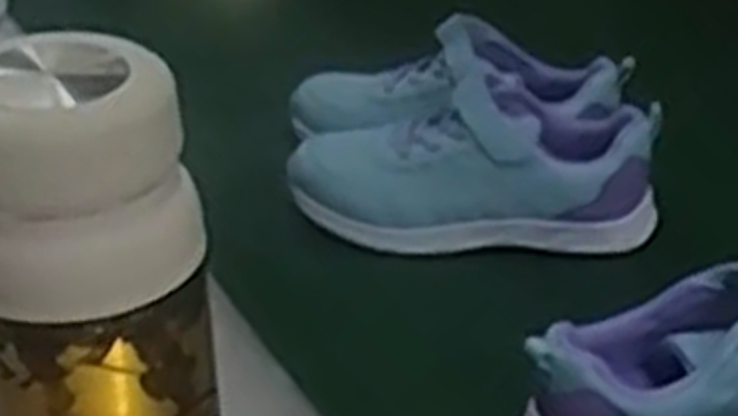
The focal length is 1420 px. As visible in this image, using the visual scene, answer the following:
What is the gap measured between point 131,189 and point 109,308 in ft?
0.15

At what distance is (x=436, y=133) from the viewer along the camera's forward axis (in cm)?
84.7

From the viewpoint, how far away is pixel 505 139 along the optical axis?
834mm

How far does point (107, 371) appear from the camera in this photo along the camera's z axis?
0.56 meters

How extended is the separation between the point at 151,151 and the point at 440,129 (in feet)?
1.14

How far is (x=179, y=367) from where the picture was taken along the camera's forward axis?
1.847 feet

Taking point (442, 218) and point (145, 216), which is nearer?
point (145, 216)

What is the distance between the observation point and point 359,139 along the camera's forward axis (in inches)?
33.42

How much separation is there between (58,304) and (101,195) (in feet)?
0.14

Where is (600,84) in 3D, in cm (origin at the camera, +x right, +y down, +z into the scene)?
(14.4, -7.7, 88.3)

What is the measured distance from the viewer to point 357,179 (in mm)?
842

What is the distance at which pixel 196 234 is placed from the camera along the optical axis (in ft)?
1.81

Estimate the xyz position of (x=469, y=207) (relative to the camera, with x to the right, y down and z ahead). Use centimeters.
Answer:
(6.0, -0.1, 84.0)

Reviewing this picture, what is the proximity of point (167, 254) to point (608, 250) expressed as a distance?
0.38 m

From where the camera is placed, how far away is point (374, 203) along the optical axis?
33.15 inches

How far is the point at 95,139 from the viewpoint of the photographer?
51.3cm

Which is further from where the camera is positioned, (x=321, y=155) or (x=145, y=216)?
(x=321, y=155)

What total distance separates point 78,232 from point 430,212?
0.36 m

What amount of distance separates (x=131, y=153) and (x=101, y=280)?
0.05 meters

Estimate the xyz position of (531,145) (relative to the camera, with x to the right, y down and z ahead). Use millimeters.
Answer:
(96, -37, 836)
